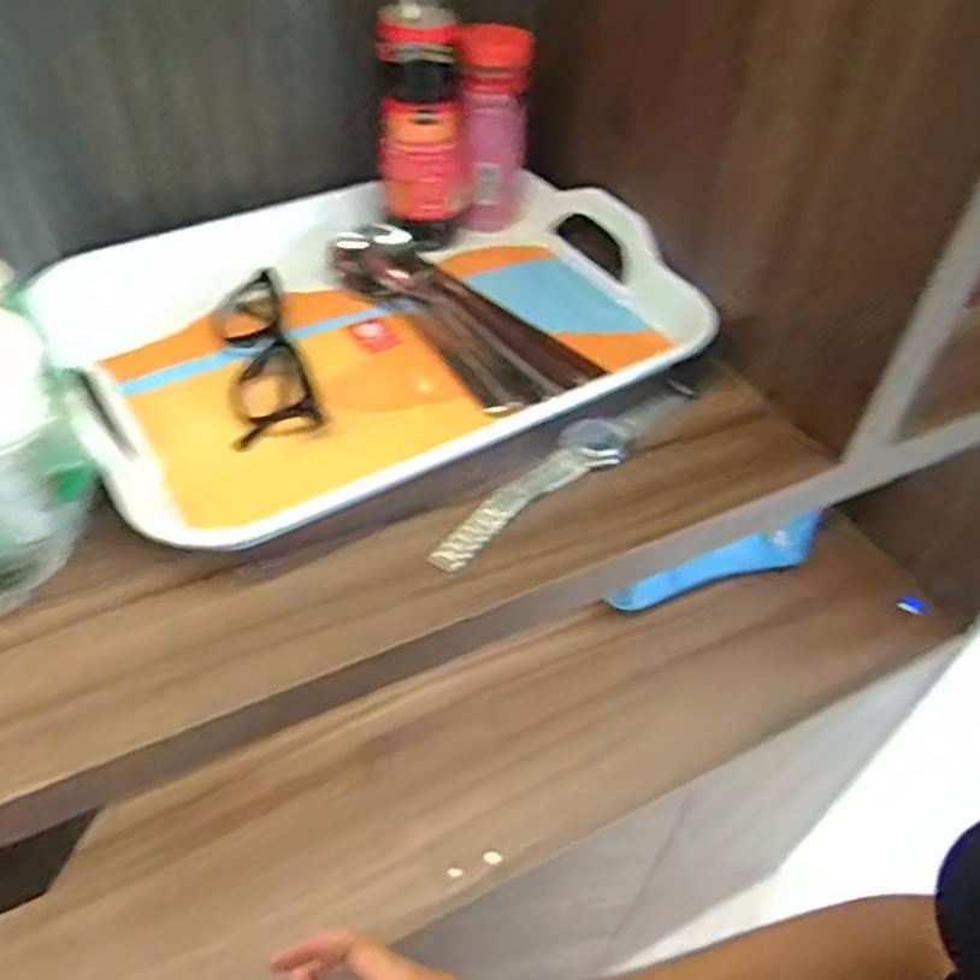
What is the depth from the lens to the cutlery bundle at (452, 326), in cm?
54.0
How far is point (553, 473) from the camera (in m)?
0.463
